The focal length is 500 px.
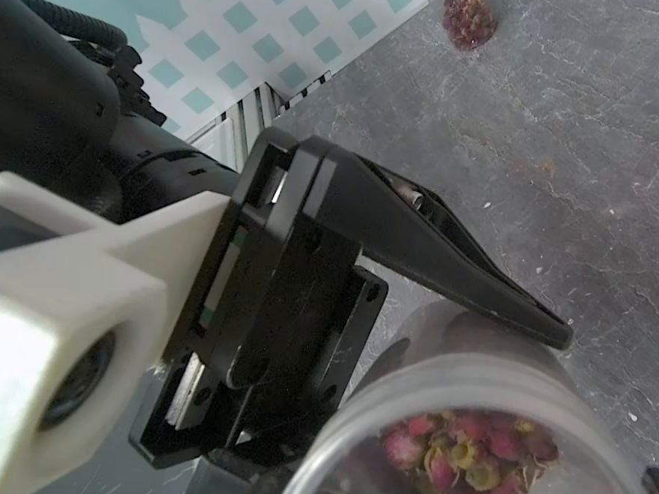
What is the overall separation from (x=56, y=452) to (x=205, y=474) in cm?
6.4

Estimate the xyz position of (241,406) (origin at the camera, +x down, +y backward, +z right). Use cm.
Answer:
(4.3, -16.0, -2.3)

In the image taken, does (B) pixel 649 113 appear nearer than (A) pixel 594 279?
No

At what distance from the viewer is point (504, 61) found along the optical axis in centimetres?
48.0

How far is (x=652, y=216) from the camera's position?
317mm

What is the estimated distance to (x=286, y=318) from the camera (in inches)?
6.23

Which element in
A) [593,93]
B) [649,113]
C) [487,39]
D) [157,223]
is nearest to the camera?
[157,223]

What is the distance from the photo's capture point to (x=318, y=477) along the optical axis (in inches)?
3.45

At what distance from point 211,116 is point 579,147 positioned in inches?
21.22

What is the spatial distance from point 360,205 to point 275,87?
65.2cm

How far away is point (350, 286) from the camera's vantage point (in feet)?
0.580

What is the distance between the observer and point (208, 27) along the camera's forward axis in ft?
2.246

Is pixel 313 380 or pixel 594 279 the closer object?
pixel 313 380

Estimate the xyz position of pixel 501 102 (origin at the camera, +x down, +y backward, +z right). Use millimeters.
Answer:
(-131, -459, 165)

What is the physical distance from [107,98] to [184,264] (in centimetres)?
8.0

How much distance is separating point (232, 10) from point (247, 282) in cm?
60.3

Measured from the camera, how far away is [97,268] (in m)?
0.100

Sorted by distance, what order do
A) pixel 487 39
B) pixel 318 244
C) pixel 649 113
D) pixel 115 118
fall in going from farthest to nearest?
pixel 487 39, pixel 649 113, pixel 115 118, pixel 318 244

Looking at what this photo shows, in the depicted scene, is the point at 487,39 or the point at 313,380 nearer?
the point at 313,380

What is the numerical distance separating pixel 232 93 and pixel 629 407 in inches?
24.98

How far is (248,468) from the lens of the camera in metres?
0.151

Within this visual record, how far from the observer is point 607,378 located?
295 mm

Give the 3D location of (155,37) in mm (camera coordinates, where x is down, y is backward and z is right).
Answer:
(-240, -686, -200)
